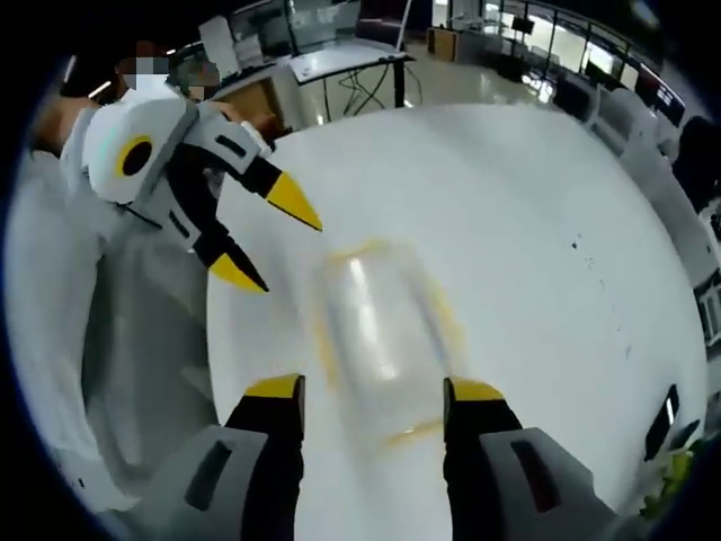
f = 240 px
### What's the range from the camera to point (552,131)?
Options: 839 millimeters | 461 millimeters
461 millimeters

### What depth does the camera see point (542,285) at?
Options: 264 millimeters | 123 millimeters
264 millimeters

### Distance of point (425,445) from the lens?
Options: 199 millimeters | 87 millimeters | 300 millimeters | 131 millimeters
199 millimeters

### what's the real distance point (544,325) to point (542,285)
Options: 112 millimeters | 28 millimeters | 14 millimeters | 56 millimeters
56 millimeters

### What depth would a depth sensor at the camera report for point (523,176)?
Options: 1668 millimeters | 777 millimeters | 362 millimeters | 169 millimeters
362 millimeters

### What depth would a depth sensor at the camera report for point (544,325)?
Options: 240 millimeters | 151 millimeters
240 millimeters

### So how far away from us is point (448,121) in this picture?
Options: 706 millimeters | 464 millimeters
464 millimeters

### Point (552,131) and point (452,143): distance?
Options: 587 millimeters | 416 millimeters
416 millimeters

